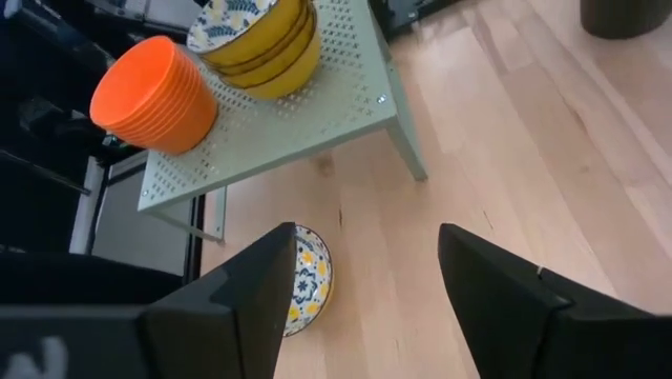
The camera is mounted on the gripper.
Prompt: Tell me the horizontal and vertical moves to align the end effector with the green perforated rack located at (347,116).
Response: 0.0 inches left; 0.2 inches up.

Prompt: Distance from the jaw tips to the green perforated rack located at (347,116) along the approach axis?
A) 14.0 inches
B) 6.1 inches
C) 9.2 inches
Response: C

